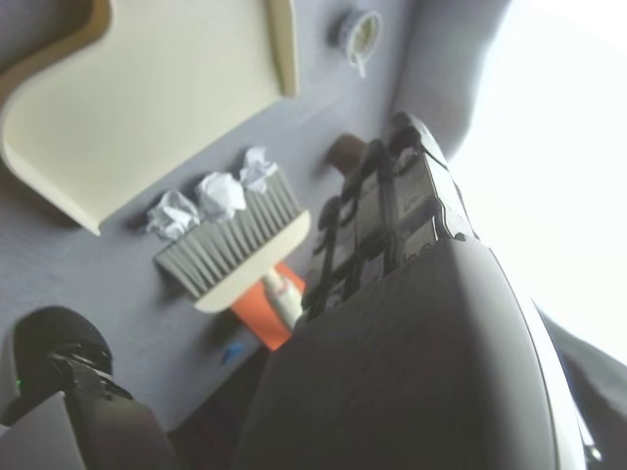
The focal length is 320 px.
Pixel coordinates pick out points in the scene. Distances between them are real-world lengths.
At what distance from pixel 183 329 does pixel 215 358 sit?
0.204m

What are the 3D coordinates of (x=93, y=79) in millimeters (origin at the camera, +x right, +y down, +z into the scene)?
(-122, -86, 160)

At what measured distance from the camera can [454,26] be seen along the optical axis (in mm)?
332

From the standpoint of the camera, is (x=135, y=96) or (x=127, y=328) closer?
(x=135, y=96)

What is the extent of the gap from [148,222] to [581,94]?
423 mm

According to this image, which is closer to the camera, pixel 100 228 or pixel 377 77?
pixel 100 228

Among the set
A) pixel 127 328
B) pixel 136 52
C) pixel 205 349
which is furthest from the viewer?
pixel 205 349

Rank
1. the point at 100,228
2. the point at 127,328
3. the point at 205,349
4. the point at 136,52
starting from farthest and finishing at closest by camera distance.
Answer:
the point at 205,349 → the point at 127,328 → the point at 100,228 → the point at 136,52

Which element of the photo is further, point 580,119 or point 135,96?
point 580,119

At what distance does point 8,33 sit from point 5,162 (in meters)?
0.056

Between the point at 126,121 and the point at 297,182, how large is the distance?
0.216 m

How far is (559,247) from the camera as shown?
1.548 feet

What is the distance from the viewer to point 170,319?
1.217 ft

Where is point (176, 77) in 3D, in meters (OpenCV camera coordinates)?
(-0.095, -0.104, 0.193)

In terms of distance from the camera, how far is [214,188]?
0.256 m

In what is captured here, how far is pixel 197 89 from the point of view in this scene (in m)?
0.208

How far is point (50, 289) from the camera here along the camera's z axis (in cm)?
22.0

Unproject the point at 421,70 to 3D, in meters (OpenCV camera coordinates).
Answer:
(0.104, -0.217, 0.390)

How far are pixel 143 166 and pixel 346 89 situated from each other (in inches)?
8.64

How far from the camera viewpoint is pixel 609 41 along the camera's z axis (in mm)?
279

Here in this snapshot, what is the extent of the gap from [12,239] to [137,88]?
11.2cm

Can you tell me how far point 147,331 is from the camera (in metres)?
0.351

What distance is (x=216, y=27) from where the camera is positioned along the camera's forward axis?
0.627 ft
